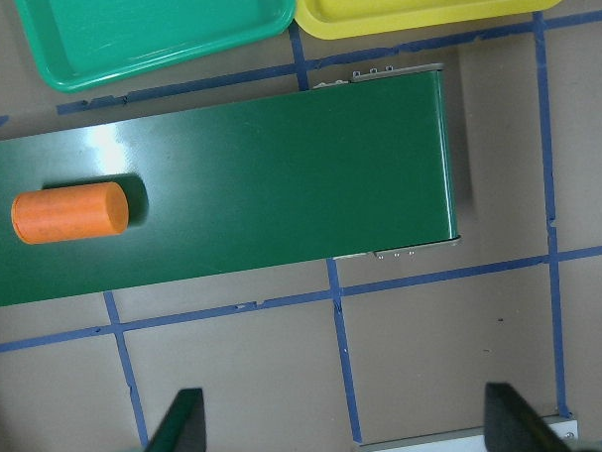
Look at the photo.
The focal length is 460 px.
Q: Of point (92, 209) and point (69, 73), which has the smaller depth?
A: point (92, 209)
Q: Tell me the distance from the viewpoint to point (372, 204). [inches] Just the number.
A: 16.1
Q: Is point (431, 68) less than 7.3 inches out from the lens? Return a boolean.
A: False
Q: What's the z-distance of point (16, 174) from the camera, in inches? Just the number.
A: 16.4
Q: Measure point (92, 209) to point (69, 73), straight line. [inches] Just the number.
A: 6.3
